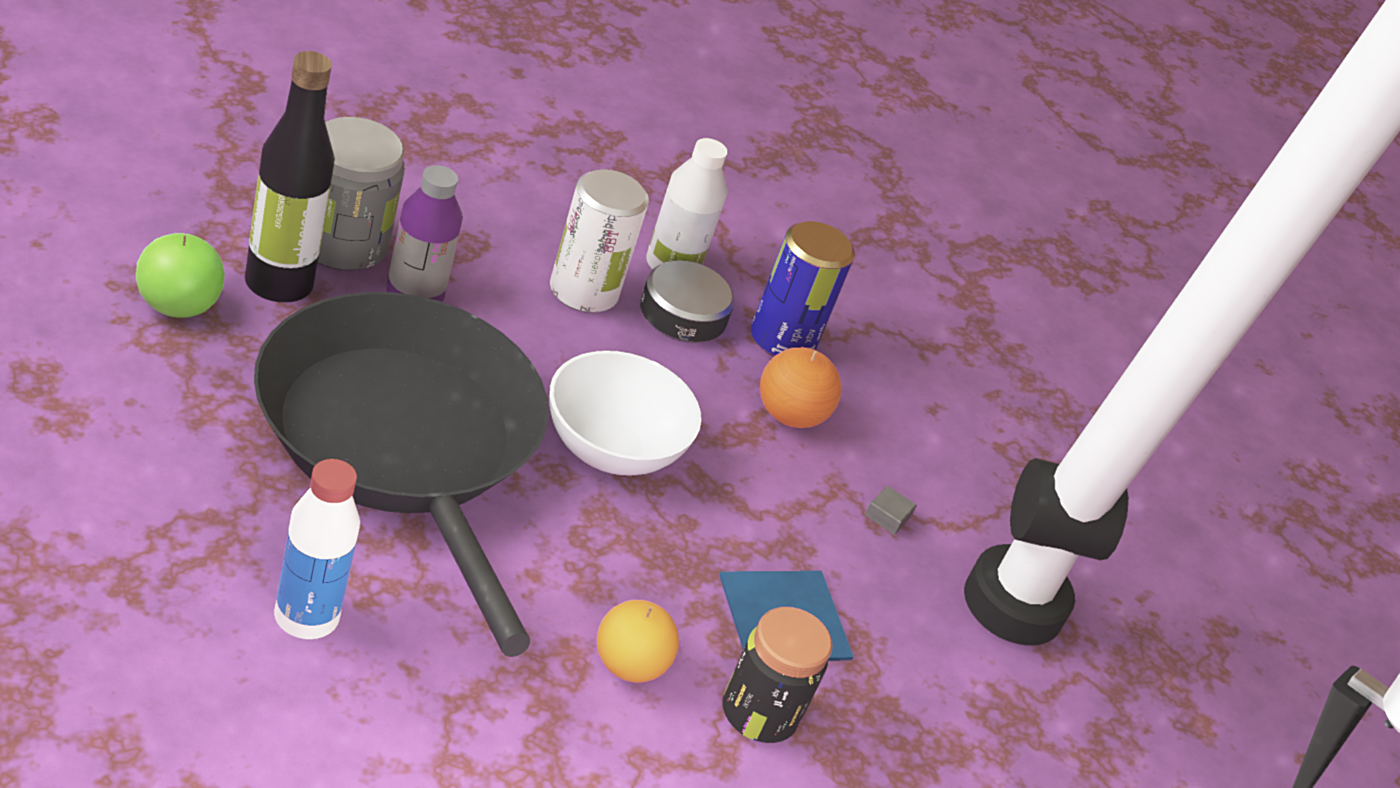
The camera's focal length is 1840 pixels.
width of the can at [802, 288]? Use metres. -> 0.06 metres.
How long is the can at [802, 288] physically? Use metres. -> 0.13 metres.
Give me the width of the bottle at [293, 189], please. Use metres. -> 0.06 metres.
In this picture, how far from the camera is the block at [890, 510]? Use metres. -> 1.60 metres.
Guess how far the can at [802, 288] is from the lens. Use metres. -> 1.67 metres.
